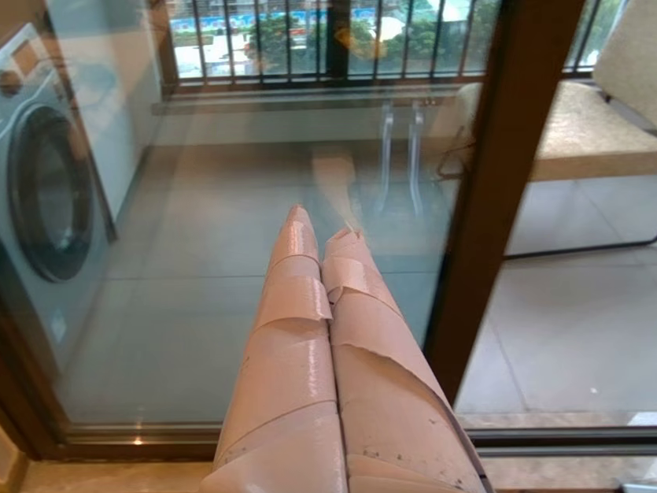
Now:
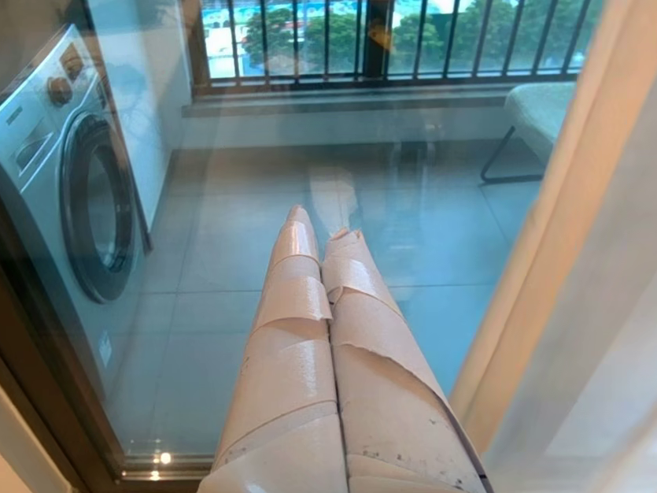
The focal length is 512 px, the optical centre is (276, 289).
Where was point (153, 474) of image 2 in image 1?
[98, 439]
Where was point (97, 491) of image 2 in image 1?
[43, 455]
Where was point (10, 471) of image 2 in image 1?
out of view
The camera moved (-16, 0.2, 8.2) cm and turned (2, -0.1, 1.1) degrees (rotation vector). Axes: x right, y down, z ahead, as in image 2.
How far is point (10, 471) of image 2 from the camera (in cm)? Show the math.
Match in image 1: out of view, so can't triangulate
Depth by eye ≈ 92.0 cm
